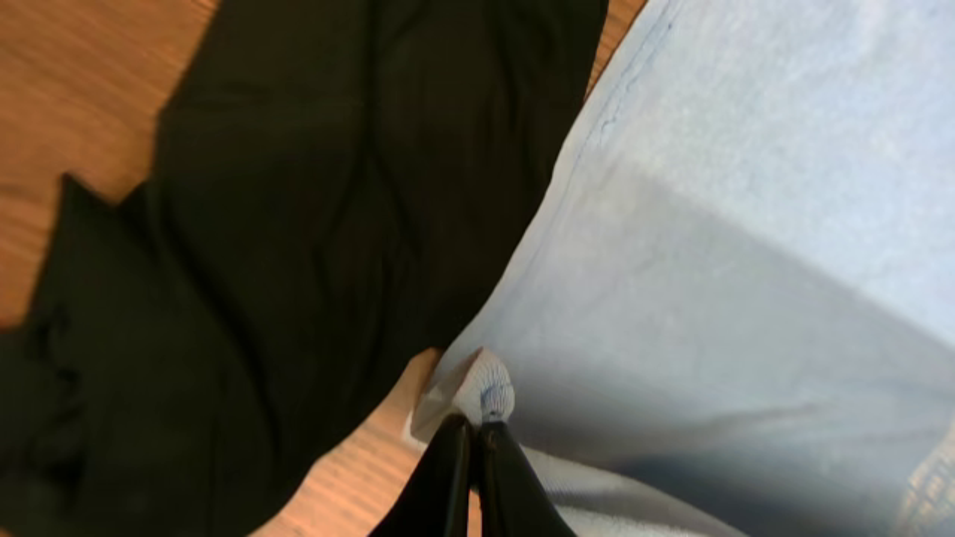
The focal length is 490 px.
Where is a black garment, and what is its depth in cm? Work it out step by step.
Pixel: (246, 293)
Edges: (157, 134), (409, 357)
Size in pixels = √((409 - 157)² + (357 - 134)²) = 337 px
True size ≈ 15.1 cm
Distance = focal length × true size / size in pixels = 490 × 15.1 / 337 = 22.0 cm
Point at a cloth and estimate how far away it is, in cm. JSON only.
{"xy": [714, 321], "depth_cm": 24.5}
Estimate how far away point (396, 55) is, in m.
0.220
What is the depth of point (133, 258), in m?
0.208
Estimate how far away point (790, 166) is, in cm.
24.1
